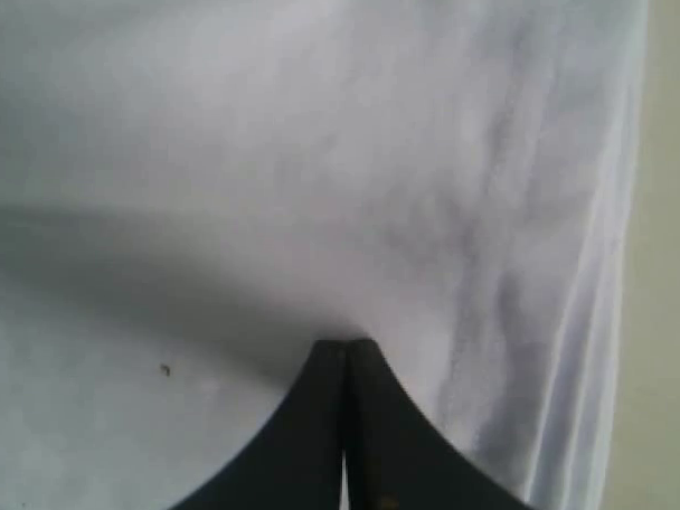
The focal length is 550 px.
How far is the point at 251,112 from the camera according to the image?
0.350 ft

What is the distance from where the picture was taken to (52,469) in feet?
0.397

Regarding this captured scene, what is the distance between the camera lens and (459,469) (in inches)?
2.87

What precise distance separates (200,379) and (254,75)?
0.063m

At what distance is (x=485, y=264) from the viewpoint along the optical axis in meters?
0.118

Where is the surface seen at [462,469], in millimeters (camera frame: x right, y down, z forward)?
(16, 28, 73)

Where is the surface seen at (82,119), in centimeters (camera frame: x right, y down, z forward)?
(-4.9, -2.6, 10.4)

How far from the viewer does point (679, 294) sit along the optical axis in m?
0.115

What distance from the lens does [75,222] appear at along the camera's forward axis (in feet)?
0.356

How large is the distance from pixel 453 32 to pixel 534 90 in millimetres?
20

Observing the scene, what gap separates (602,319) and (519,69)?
55 mm

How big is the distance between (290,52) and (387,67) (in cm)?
1.9

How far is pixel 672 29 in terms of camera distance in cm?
10.3

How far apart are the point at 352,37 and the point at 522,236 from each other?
5.4cm

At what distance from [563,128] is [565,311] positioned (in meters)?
0.039

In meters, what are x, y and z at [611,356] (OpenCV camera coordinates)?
(0.058, 0.022, 0.120)

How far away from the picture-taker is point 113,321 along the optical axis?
4.45 inches

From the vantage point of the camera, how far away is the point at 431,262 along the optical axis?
0.117 m
